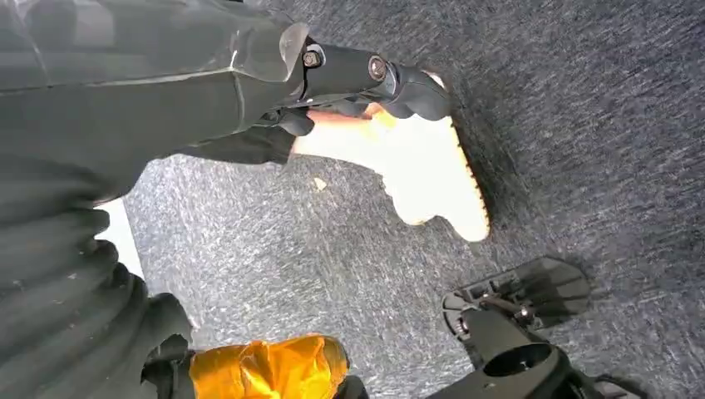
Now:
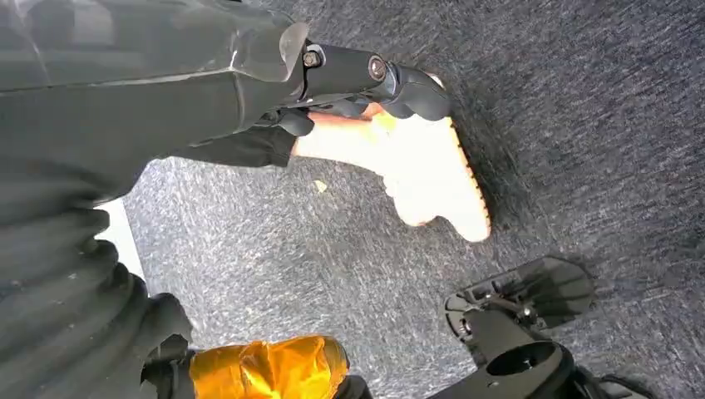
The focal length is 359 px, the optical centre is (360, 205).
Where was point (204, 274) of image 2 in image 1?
[203, 270]
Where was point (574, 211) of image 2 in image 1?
[572, 212]
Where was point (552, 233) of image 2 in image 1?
[550, 233]
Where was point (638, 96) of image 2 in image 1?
[638, 98]
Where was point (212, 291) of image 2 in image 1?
[210, 287]
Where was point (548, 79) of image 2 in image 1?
[549, 79]
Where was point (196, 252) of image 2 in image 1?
[194, 247]
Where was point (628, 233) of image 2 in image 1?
[626, 234]
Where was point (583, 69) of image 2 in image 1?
[584, 70]
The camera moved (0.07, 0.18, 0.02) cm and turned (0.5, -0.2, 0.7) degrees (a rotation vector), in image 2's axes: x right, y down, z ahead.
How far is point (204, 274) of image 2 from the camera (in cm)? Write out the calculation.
In image 1: (203, 270)
Lens distortion: small
With the camera's turn undone = (203, 270) rotated by (-0.5, 0.2, -0.7) degrees = (205, 275)
Shift in x = 205 - 204 = 1 px, too small to triangulate
Depth: about 110.8 cm
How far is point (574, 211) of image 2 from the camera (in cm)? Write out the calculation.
In image 1: (572, 212)
Lens distortion: small
With the camera's turn undone = (572, 212) rotated by (-0.5, 0.2, -0.7) degrees = (574, 213)
Shift in y = 213 - 211 = 2 px, too small to triangulate
Depth: about 53.7 cm
